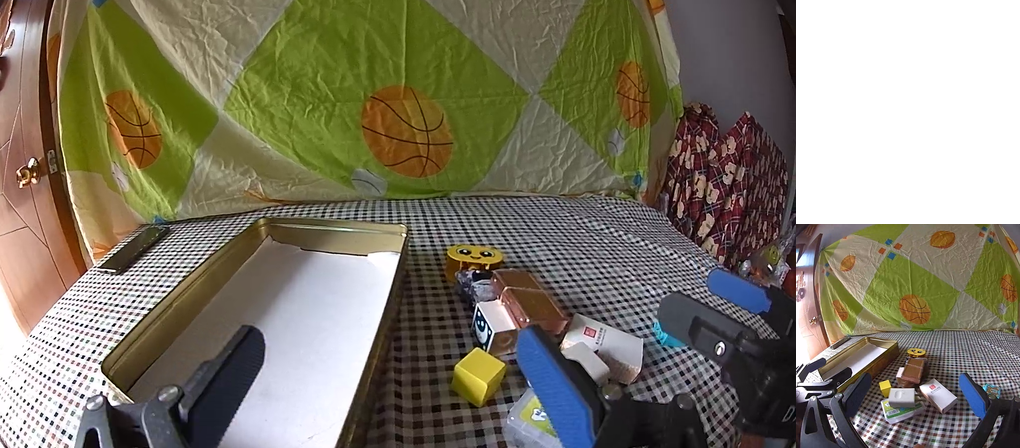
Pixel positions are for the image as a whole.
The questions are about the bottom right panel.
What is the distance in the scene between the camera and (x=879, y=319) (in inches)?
23.72

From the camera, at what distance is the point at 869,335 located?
2.137 ft

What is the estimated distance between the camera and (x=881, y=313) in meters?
0.573

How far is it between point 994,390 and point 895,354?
1.045 ft

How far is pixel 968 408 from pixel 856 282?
2.364 feet

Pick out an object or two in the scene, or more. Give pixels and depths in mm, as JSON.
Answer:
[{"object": "red logo", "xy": [932, 386], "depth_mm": 200}, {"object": "bear sticker", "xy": [992, 390], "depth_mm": 142}, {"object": "white charger", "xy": [901, 397], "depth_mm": 164}, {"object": "green label", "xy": [903, 412], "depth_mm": 154}, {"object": "copper box", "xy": [913, 370], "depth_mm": 232}]

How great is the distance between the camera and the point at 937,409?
16.2cm

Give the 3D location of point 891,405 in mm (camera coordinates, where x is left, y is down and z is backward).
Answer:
(32, 125, -160)

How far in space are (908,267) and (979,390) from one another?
533 mm

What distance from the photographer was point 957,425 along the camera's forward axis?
0.122 metres

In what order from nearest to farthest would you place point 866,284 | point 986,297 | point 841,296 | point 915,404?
point 915,404 < point 986,297 < point 866,284 < point 841,296

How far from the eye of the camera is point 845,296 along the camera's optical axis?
575mm

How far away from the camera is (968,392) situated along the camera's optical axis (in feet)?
0.258

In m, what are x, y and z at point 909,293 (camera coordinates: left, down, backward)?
(-0.006, -0.205, -0.487)

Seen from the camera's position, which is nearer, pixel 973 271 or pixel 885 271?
pixel 973 271

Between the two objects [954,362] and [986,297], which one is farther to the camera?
[986,297]

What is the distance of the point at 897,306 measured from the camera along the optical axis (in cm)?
52.7

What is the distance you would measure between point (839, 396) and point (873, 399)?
17.9 cm
